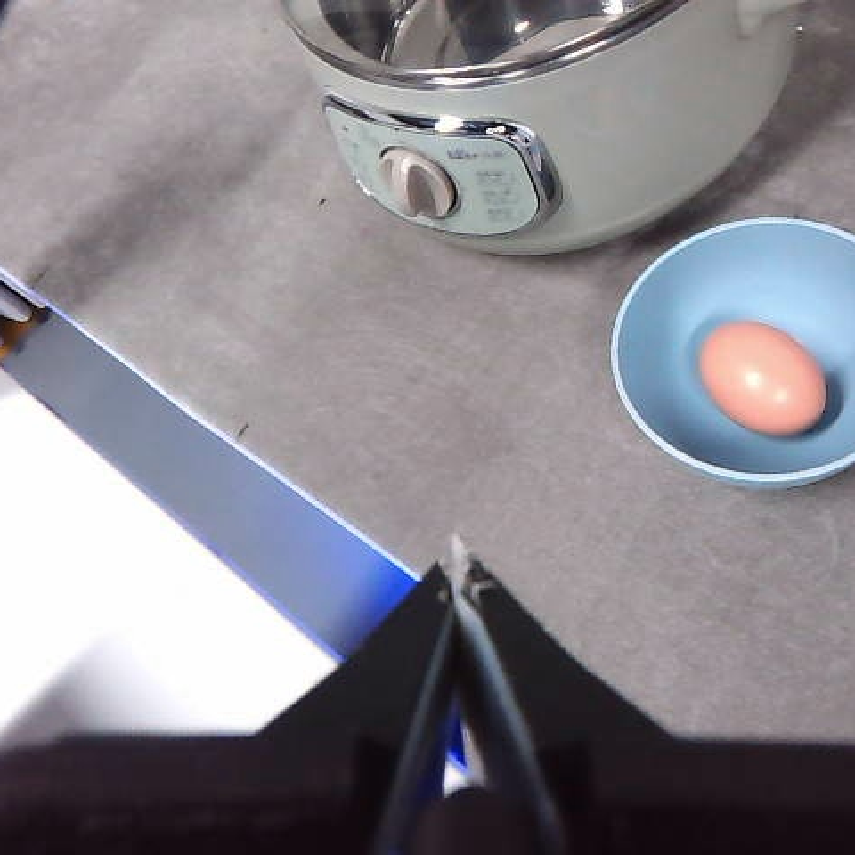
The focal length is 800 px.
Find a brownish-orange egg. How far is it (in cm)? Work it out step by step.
Pixel: (763, 378)
Edges: (713, 329), (810, 426)
Span in the image = √((810 - 713)² + (426 - 329)²) = 137 px
True span ≈ 5.8 cm
Depth = focal length · true span / span in the image = 800 · 5.8 / 137 = 33.9 cm
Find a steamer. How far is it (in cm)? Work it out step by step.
Pixel: (588, 161)
Edges: (330, 128), (757, 128)
Span in the image = 757 - 330 = 427 px
True span ≈ 20.6 cm
Depth = focal length · true span / span in the image = 800 · 20.6 / 427 = 38.6 cm
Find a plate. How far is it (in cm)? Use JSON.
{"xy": [659, 341], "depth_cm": 36.8}
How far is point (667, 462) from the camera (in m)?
0.38
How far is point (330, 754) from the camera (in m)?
0.06
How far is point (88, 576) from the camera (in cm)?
45.1
